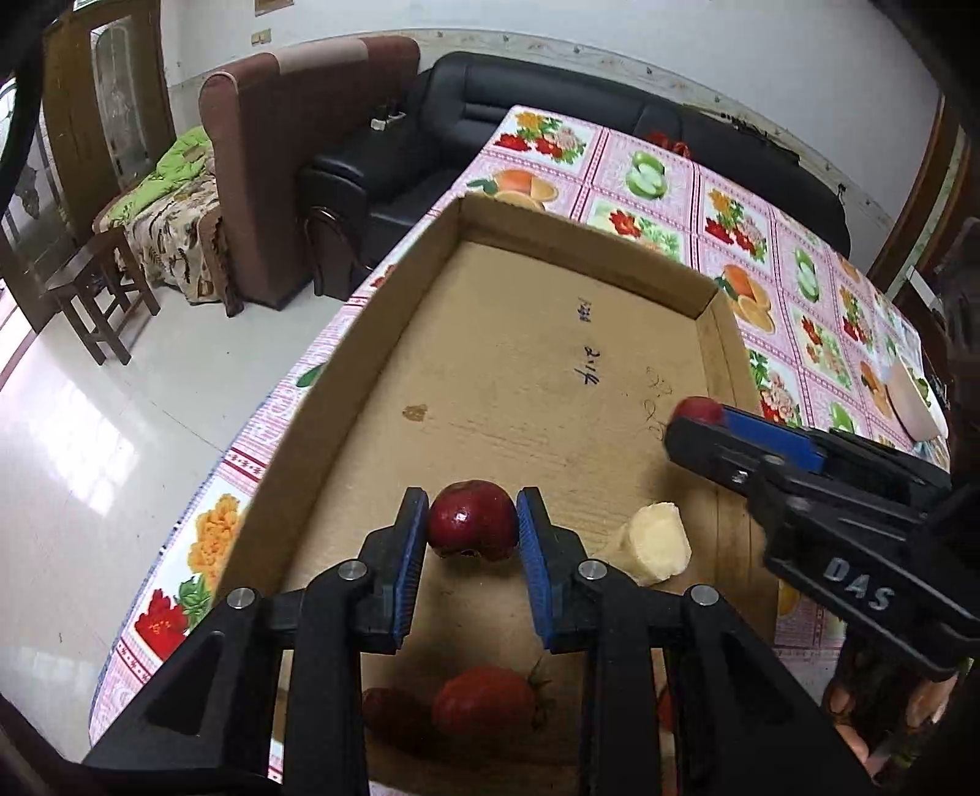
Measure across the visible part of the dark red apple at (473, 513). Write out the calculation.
True size ~ 2.3 cm
Edges: (471, 554), (476, 480)
Size in pixels = sqrt((476 - 471)**2 + (554 - 480)**2) = 74 px
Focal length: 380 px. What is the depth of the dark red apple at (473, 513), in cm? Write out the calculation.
Depth = focal length * true size / size in pixels = 380 * 2.3 / 74 = 11.8 cm
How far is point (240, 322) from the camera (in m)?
1.242
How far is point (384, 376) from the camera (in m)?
0.187
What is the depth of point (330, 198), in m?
1.005
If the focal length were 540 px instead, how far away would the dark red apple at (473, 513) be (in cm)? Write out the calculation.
Depth = focal length * true size / size in pixels = 540 * 2.3 / 74 = 16.8 cm
